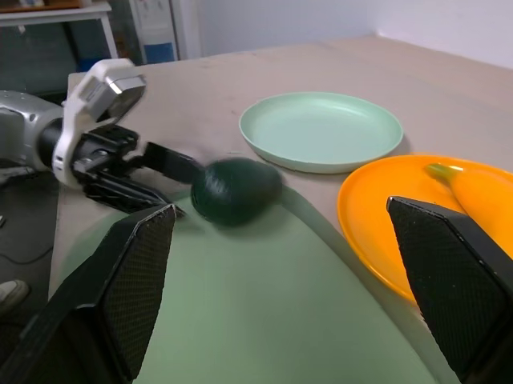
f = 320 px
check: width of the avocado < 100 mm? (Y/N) Y
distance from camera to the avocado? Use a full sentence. From where the picture was taken, the avocado is about 250 mm away.
